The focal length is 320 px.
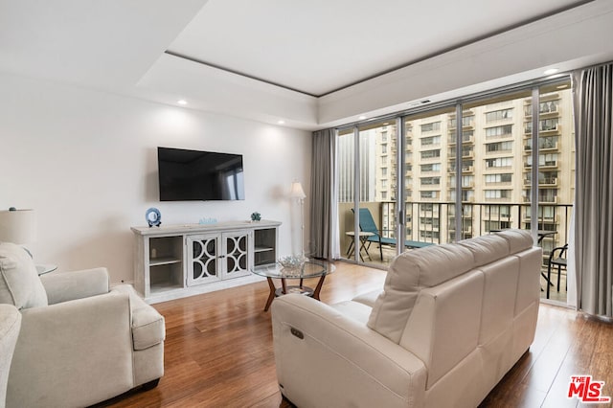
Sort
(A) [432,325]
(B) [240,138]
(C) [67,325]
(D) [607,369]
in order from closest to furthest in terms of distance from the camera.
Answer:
(A) [432,325], (C) [67,325], (D) [607,369], (B) [240,138]

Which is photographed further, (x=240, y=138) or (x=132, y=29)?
(x=240, y=138)

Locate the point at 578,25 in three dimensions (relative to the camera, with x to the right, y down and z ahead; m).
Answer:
(2.37, -1.55, 2.74)

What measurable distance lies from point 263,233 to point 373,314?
333 cm

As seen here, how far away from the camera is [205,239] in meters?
3.84

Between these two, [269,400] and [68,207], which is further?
[68,207]

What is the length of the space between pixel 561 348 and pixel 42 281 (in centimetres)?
374

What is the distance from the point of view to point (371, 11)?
2.75 m

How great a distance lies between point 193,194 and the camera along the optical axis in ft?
13.8

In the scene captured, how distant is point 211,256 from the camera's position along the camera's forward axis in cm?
390

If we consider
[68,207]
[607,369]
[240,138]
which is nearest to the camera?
[607,369]

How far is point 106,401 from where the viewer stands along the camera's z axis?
179 centimetres

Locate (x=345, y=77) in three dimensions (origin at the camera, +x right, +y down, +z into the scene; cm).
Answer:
(53, -173, 432)

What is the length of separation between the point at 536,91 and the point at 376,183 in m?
2.37

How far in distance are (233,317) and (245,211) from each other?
6.95ft

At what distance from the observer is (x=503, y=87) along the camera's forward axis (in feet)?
11.6

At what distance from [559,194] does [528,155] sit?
517 millimetres

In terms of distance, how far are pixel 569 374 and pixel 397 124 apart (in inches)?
137

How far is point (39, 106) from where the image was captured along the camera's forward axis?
3.26 m

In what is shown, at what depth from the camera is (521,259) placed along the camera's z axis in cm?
187

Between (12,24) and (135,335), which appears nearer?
(135,335)

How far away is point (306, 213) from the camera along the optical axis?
5.81m

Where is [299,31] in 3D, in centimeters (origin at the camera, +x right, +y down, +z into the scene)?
(-7, -168, 307)
